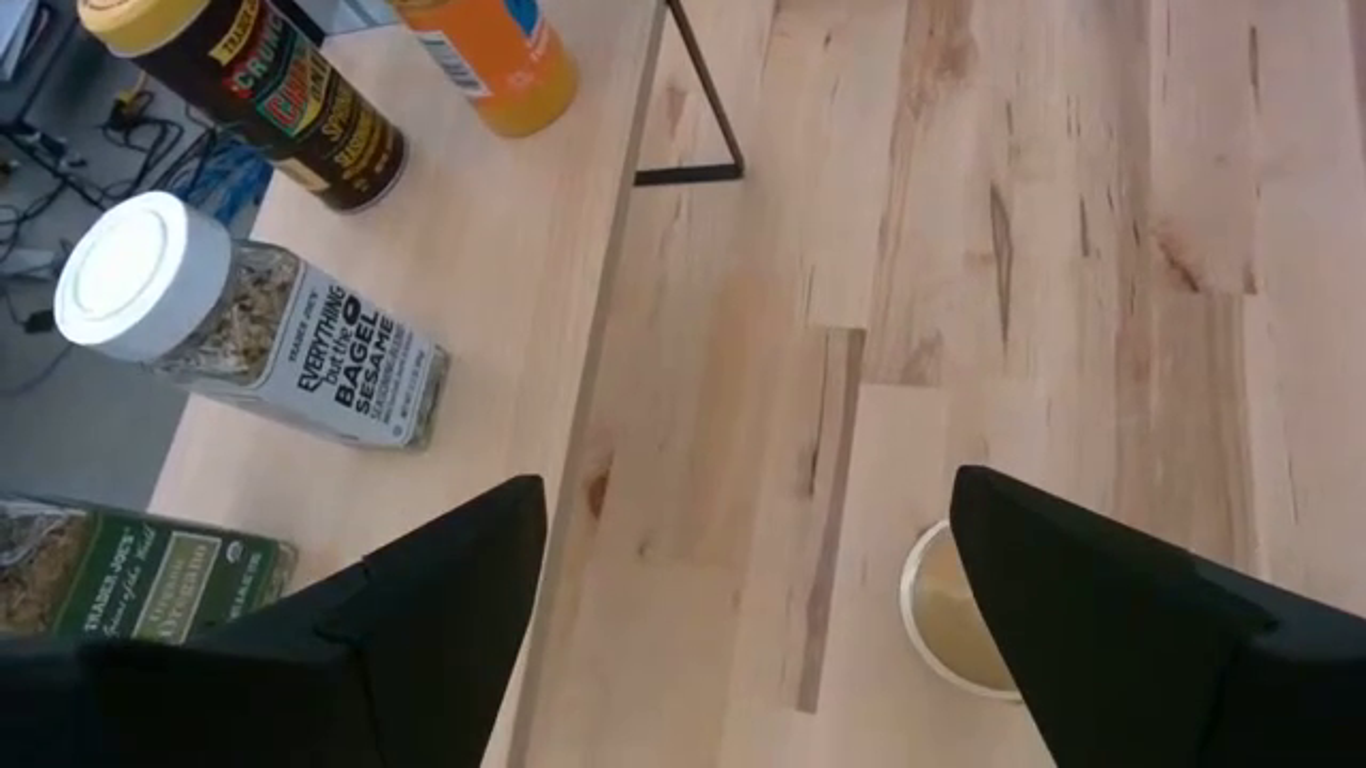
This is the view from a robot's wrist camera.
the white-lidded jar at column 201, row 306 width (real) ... 1.8 in
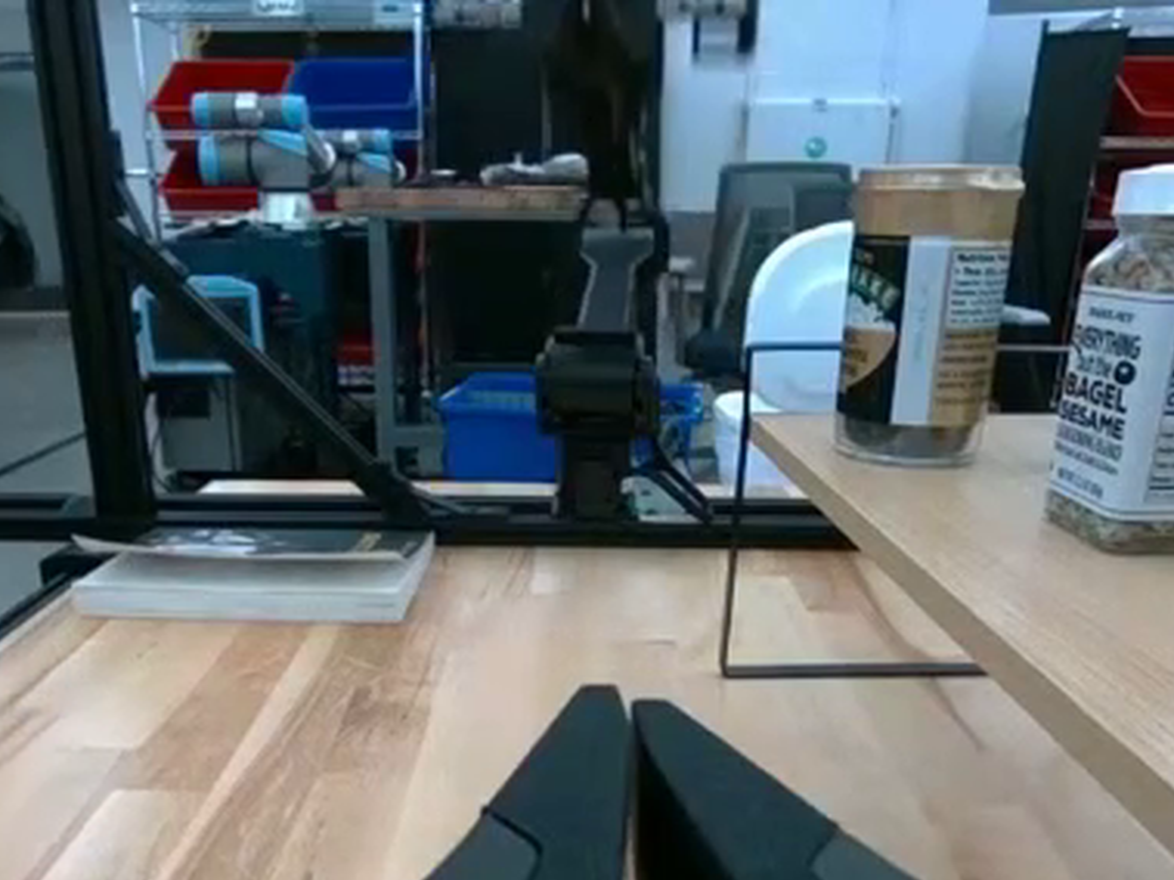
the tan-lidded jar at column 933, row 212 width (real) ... 2.2 in
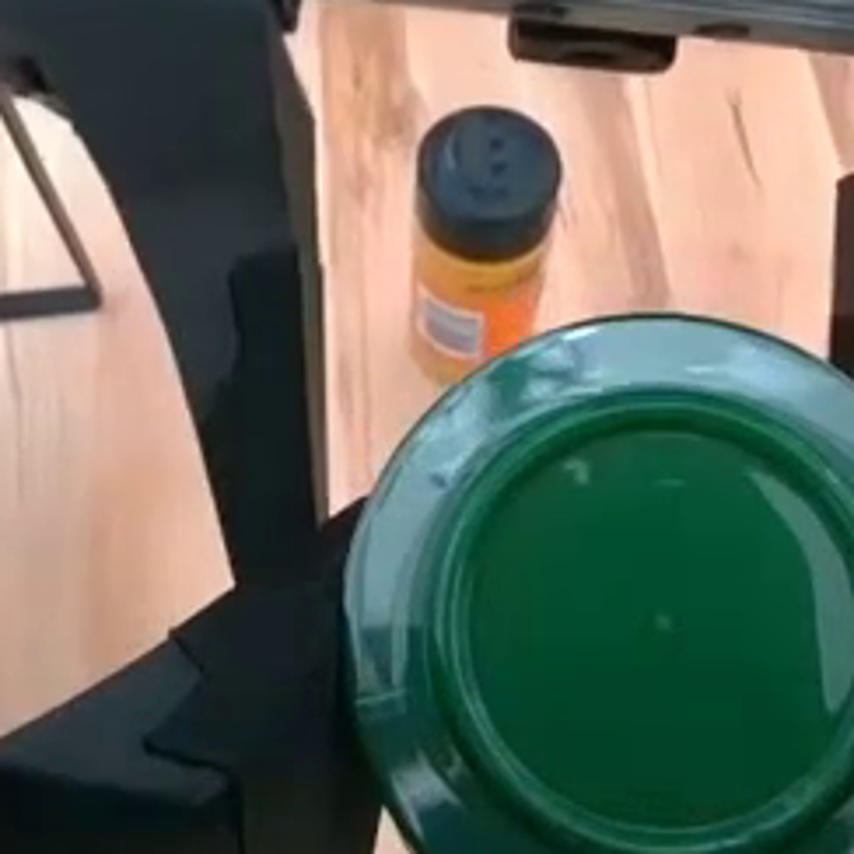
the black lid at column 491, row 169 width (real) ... 1.6 in
